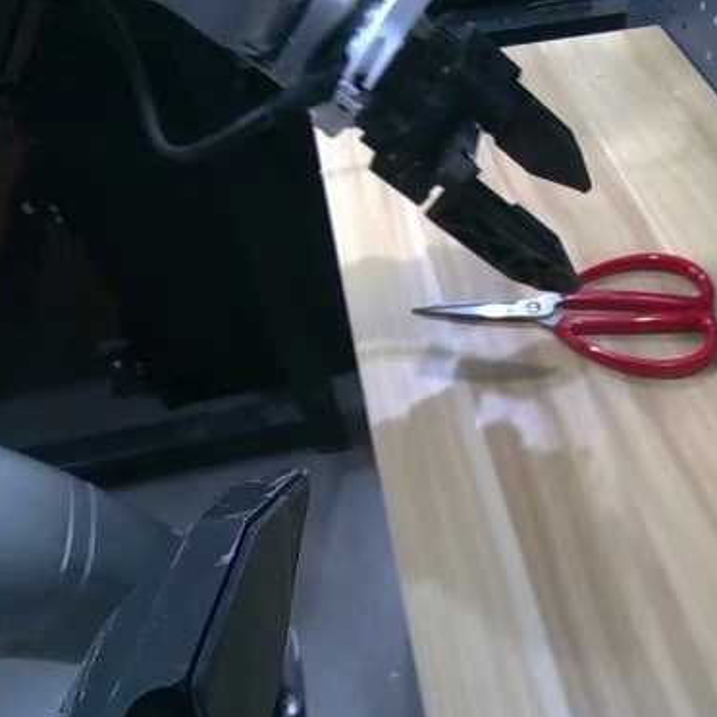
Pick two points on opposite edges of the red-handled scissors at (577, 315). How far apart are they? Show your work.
Real size ≈ 15.9 cm
Opposite edges: (423, 315), (714, 315)
Size in the image = 714 − 423 = 291 px
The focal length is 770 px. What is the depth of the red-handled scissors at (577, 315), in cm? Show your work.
Depth = focal length × real size ÷ size in the image = 770 × 15.9 ÷ 291 = 42.1 cm
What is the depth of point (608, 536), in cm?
34.1
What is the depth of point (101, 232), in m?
0.946
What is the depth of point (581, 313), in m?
0.422
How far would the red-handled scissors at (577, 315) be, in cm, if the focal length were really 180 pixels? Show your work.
Depth = focal length × real size ÷ size in the image = 180 × 15.9 ÷ 291 = 9.8 cm
